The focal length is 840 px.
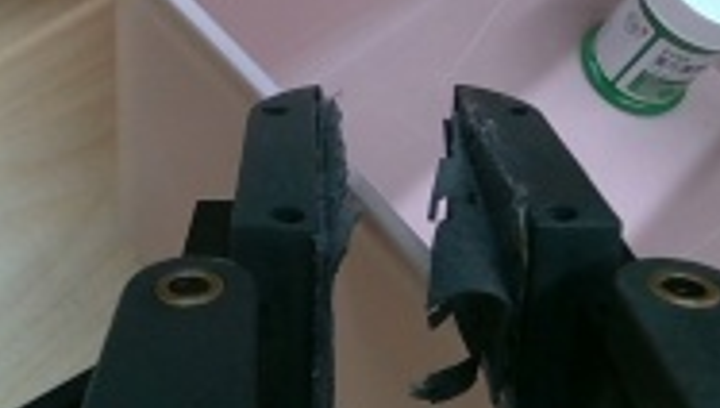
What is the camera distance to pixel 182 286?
7.4cm

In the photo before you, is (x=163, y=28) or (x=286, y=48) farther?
(x=286, y=48)

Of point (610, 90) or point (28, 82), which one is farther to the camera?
point (610, 90)

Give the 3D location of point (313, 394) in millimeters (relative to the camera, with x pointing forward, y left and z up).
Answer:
(81, 4, -18)

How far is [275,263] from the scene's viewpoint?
77 millimetres

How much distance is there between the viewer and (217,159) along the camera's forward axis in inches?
5.33

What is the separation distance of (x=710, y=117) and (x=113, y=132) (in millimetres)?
205

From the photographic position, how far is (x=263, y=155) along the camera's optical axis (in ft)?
0.285

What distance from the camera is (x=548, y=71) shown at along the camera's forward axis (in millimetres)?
293

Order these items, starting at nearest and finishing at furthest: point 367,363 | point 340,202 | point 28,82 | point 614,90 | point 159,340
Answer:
point 159,340
point 340,202
point 367,363
point 28,82
point 614,90

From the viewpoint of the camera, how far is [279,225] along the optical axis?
0.078 m

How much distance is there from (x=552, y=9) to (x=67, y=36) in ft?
0.560

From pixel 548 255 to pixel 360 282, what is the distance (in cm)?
3.4

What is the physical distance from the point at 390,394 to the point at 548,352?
5.3cm

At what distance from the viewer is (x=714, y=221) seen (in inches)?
11.21

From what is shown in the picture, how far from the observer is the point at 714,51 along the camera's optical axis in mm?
253

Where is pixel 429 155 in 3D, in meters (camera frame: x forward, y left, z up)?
(0.265, -0.021, 0.016)

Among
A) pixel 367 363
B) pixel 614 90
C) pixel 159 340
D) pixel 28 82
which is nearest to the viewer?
pixel 159 340

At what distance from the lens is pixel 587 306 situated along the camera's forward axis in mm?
80

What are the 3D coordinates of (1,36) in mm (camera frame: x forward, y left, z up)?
(244, 109, 51)

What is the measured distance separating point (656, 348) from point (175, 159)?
112 mm

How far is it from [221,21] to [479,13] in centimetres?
12.5

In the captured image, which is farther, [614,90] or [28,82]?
[614,90]
